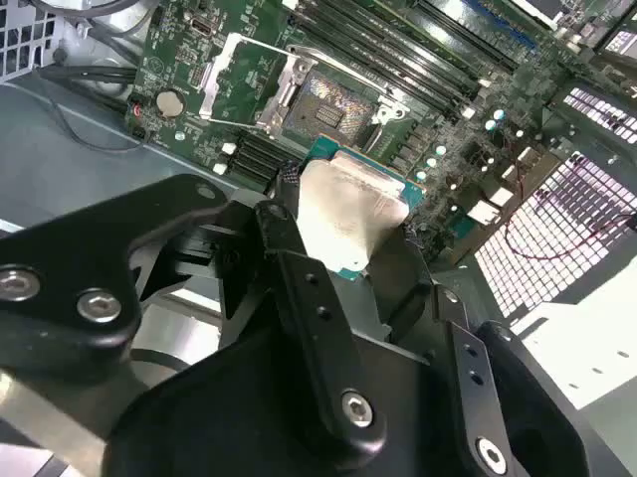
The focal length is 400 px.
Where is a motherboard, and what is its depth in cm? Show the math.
Location: (434, 89)
Opposite edges: (130, 130), (540, 130)
Size in pixels = 540 - 130 = 410 px
Real size ~ 33.0 cm
Depth = focal length * real size / size in pixels = 400 * 33.0 / 410 = 32.2 cm
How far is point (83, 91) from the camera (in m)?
0.317
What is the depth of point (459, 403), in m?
0.074
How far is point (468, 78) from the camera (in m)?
0.289
